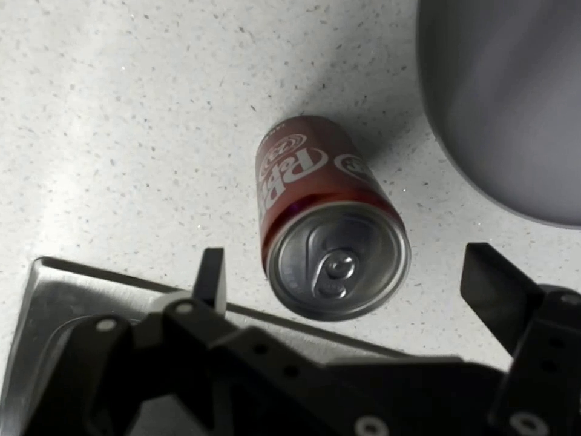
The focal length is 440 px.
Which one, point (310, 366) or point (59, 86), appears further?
point (59, 86)

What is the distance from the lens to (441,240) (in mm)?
294

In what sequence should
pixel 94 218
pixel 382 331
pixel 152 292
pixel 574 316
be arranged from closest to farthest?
1. pixel 574 316
2. pixel 94 218
3. pixel 152 292
4. pixel 382 331

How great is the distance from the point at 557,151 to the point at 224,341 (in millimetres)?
252

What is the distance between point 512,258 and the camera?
12.07 inches

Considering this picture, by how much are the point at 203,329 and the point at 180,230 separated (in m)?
0.18

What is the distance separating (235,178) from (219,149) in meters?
0.02

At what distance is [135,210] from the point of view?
261 mm

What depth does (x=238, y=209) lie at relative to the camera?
0.27 m

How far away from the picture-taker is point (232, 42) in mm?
222

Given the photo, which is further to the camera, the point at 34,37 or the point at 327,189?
the point at 34,37

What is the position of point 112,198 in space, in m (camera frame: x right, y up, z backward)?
(-0.106, 0.012, -0.255)

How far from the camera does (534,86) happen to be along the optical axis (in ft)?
0.81

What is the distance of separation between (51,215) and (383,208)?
0.20 meters

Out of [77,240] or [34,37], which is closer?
[34,37]

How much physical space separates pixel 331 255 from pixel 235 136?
0.11m

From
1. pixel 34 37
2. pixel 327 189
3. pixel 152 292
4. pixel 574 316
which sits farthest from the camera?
pixel 152 292

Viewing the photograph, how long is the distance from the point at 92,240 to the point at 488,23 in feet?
0.82

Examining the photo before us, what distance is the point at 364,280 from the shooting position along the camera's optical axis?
17.1 cm

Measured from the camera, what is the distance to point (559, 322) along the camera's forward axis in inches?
4.04

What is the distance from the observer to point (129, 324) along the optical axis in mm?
105

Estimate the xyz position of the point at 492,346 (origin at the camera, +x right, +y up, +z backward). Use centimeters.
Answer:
(15.2, -9.7, -34.6)

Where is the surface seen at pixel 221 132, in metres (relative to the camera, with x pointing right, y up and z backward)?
(-0.038, 0.047, -0.243)
